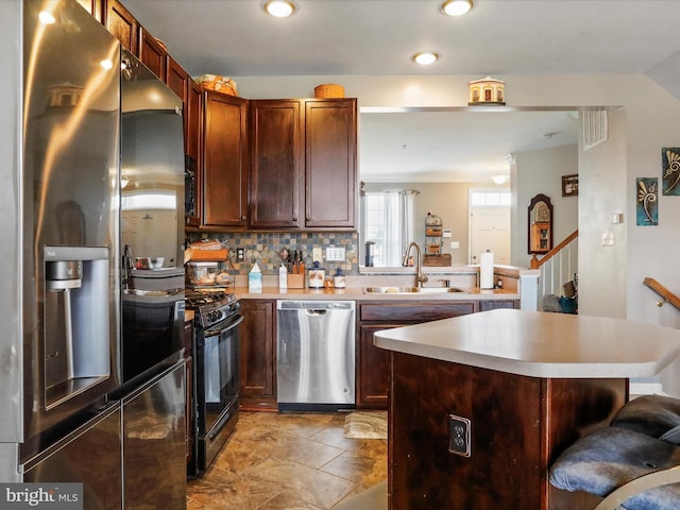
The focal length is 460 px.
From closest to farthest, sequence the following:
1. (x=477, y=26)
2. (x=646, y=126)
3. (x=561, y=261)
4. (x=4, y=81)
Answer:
(x=4, y=81) < (x=477, y=26) < (x=646, y=126) < (x=561, y=261)

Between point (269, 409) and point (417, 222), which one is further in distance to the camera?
point (417, 222)

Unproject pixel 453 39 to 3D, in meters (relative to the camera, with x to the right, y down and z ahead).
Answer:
(0.75, -1.43, 3.03)

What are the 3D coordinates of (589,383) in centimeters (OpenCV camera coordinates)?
(76, 39, 139)

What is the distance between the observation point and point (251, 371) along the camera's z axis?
129 inches

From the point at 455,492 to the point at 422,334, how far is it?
489 millimetres

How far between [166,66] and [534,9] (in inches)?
84.6

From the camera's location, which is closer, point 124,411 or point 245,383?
point 124,411

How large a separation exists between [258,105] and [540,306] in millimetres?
4400

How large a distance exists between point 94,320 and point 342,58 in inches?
108

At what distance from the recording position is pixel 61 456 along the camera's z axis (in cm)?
107

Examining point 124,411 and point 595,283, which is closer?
point 124,411

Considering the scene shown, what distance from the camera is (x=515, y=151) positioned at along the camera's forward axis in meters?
6.98

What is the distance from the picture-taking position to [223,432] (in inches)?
106

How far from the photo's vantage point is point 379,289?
385cm

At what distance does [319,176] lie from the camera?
3.52 m

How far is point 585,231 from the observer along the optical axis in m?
4.30

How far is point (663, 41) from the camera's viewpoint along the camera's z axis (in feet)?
10.1

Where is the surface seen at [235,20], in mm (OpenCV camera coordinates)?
(-638, -1429, 2787)

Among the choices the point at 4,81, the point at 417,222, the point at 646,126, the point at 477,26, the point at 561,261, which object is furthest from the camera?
the point at 417,222

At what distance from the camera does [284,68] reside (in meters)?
3.53

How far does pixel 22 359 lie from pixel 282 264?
115 inches

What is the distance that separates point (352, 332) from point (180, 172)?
1.85 metres
